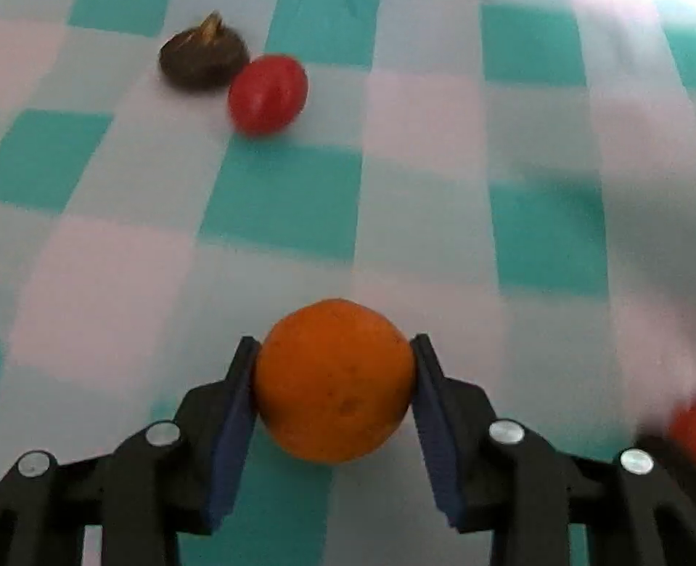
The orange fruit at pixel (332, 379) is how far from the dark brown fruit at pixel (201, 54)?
Approx. 14.6 cm.

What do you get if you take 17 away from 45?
Twenty-eight

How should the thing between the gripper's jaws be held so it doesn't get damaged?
Grip it gently but firmly from both sides, without squeezing hard enough to bruise it.

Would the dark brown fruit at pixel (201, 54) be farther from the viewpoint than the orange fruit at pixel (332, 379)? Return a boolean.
True

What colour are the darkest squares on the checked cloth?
The darkest squares are teal green.

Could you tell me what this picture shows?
A black two-jawed gripper is holding a round orange fruit above a checked cloth, with a small shiny red item and a dark brown one with a stem-like tip lying further away.

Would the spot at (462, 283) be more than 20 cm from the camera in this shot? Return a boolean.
False

